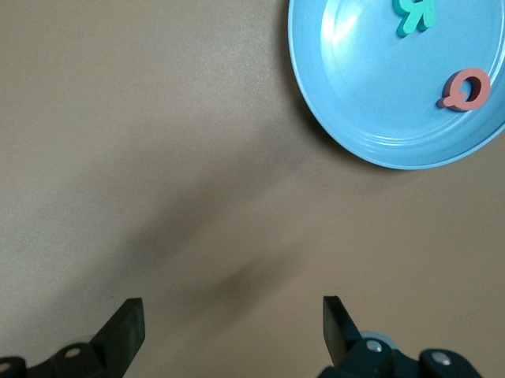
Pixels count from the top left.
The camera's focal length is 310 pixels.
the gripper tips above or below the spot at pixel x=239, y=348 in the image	Above.
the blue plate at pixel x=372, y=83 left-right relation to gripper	Right.
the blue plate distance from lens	0.231 m.
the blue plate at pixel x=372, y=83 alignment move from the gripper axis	0.102 m to the right, 0.133 m up.
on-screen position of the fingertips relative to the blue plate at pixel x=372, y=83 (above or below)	Below.
